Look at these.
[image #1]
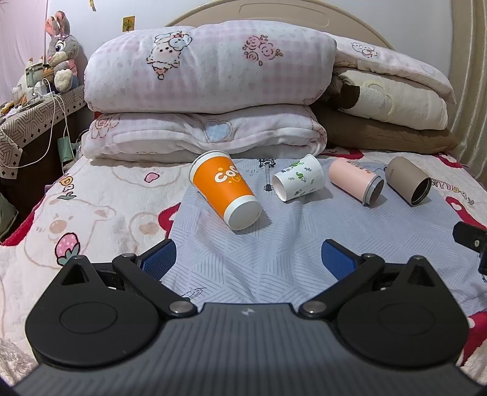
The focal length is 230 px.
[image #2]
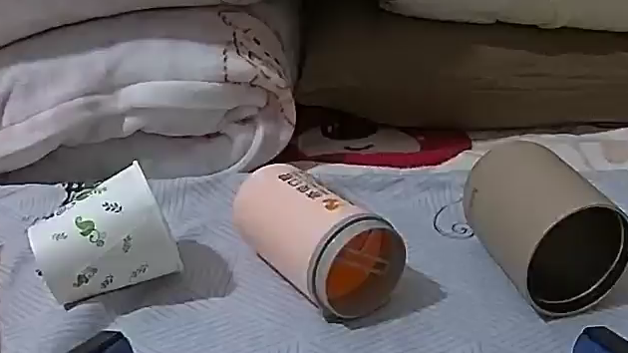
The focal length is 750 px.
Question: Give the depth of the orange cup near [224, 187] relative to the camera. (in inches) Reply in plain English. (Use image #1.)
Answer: The camera is 14.0 in from the orange cup near [224, 187].

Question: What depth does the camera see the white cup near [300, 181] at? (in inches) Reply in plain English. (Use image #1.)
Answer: It's roughly 15.6 in from the lens.

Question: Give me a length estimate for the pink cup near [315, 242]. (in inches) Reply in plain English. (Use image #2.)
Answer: Approximately 4.8 in.

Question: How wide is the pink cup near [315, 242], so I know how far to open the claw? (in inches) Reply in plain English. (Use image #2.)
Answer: Something like 2.5 in.

